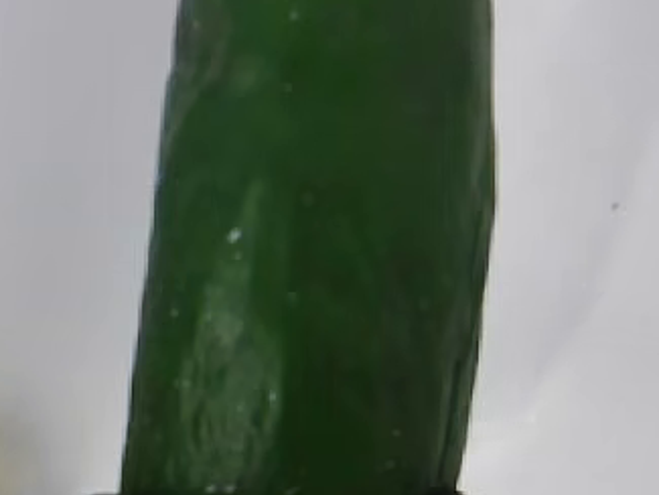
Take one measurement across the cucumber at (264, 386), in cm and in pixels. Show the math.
Real span ≈ 4.2 cm
Opposite edges: (134, 372), (469, 409)
Apparent span = √((469 − 134)² + (409 − 372)²) = 337 px
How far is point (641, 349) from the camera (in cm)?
23.2
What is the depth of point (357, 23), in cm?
10.4
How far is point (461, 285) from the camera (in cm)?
11.5
